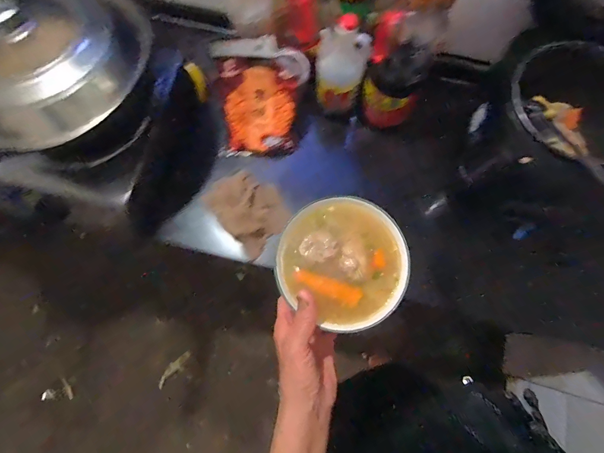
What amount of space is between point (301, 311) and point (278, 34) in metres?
0.548

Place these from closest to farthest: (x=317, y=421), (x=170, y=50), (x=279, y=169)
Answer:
(x=317, y=421) < (x=170, y=50) < (x=279, y=169)

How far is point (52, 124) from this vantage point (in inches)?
21.06

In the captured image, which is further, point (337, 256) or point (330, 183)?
point (330, 183)

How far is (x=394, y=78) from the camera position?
634mm

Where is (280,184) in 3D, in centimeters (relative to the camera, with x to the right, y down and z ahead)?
(-4.9, -9.8, 78.9)

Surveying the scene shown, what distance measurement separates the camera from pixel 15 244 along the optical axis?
1.718 feet

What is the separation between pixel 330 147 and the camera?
0.762 meters

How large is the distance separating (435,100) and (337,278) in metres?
0.466

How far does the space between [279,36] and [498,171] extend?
1.575ft

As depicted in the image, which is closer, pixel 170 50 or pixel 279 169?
pixel 170 50

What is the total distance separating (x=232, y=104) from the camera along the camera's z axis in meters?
0.637

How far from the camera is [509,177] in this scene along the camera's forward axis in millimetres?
585

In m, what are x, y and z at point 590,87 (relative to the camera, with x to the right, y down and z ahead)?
(0.542, -0.260, 0.607)

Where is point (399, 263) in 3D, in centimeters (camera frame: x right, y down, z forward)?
(10.4, 4.0, 35.4)

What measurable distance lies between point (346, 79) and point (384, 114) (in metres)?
0.113

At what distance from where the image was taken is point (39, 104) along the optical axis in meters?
0.520

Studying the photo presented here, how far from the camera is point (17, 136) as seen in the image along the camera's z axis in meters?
0.502

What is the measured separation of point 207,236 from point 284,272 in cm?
39.8

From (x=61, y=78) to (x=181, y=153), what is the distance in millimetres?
219

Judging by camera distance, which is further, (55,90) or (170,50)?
(170,50)

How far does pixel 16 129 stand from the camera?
0.500 m

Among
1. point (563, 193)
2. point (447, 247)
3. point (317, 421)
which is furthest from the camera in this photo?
point (447, 247)
